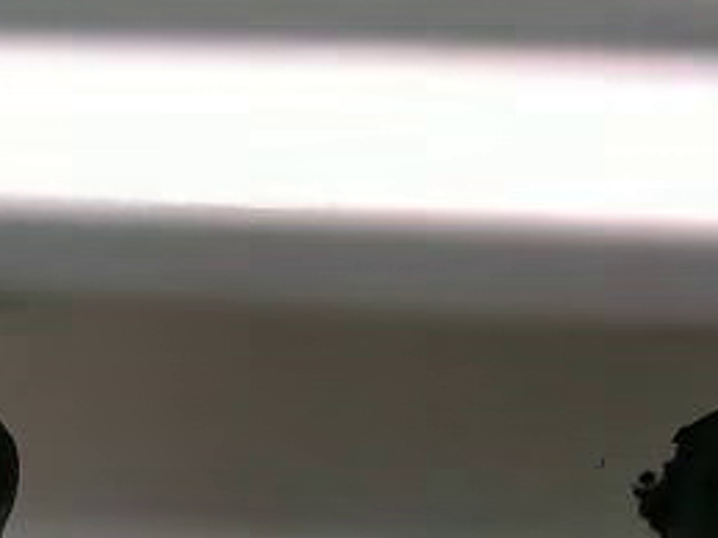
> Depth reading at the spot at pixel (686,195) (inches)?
3.3
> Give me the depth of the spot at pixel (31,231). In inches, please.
3.0
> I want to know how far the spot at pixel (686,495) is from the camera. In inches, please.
3.5
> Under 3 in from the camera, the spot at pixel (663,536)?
no
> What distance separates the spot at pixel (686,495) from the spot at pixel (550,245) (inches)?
1.0
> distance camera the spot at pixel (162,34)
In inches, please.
3.7
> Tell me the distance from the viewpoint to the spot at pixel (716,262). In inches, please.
3.3
